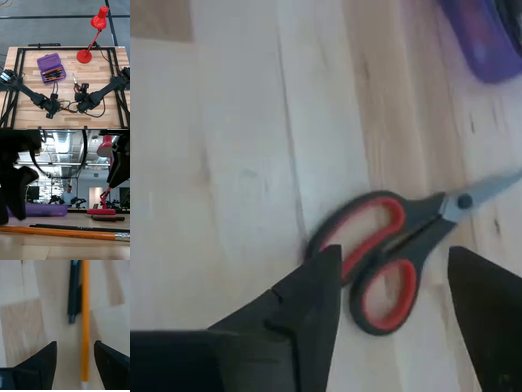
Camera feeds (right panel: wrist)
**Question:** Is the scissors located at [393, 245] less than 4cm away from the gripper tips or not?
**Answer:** no

